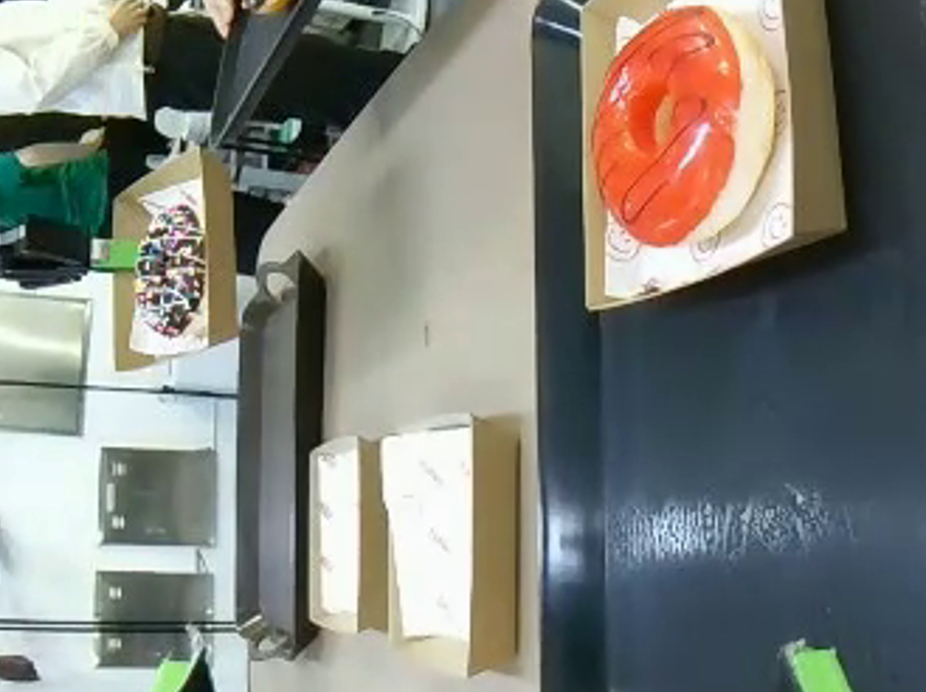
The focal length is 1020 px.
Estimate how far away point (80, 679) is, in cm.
388.9
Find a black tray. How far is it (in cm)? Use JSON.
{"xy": [828, 443], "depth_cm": 33.1}
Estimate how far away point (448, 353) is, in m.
0.652
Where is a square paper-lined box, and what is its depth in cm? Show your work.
Location: (448, 468)
Opposite edges: (448, 417), (448, 673)
Apparent size = 673 - 417 = 256 px
True size ~ 14.9 cm
Distance from the camera = focal length * true size / apparent size = 1020 * 14.9 / 256 = 59.4 cm
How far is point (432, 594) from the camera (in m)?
0.634
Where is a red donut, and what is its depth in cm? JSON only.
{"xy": [685, 116], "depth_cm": 36.0}
